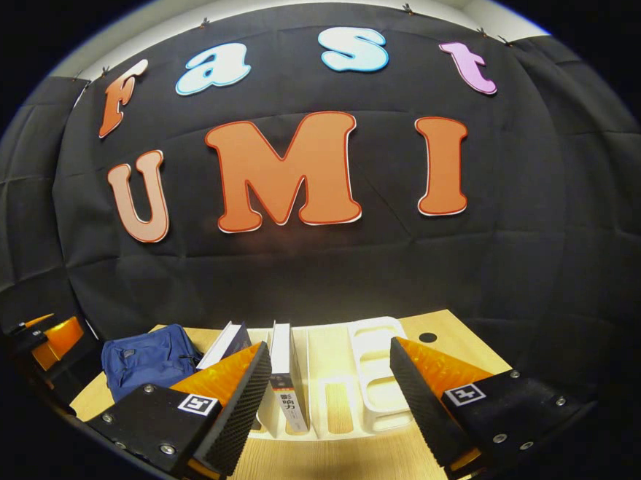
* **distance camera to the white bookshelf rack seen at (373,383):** 31.5 centimetres
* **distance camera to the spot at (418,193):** 57.8 centimetres
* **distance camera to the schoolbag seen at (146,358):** 42.9 centimetres
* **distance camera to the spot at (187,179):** 53.9 centimetres
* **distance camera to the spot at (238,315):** 71.0 centimetres
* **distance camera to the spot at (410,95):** 49.2 centimetres
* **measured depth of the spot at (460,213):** 60.2 centimetres
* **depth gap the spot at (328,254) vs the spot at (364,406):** 36.1 centimetres
